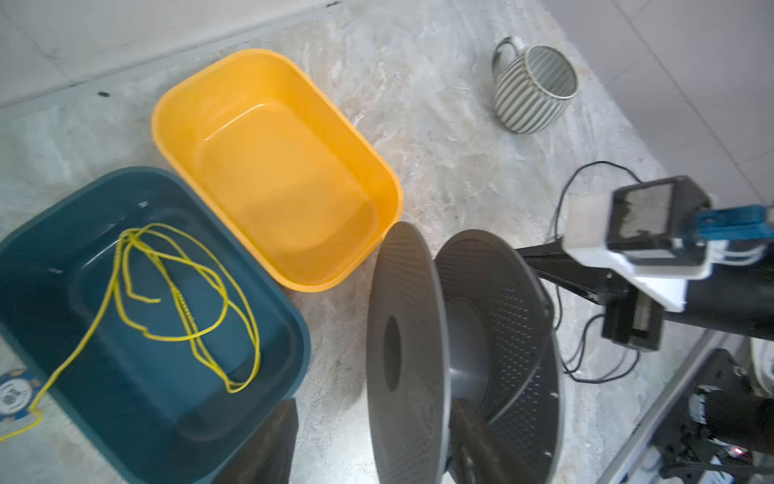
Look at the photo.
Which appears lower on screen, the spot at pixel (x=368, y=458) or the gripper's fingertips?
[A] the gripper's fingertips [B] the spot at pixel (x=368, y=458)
[B]

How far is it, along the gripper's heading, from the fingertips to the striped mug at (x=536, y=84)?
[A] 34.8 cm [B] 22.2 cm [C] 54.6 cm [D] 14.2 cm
[A]

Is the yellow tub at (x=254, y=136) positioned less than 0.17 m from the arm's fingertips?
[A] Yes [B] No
[B]

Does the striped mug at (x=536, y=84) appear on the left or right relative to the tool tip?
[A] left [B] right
[B]

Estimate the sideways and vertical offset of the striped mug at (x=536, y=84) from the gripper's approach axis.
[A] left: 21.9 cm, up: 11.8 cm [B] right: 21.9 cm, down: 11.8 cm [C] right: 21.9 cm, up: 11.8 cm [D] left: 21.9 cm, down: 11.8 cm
[C]

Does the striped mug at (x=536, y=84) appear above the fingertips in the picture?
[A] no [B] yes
[B]

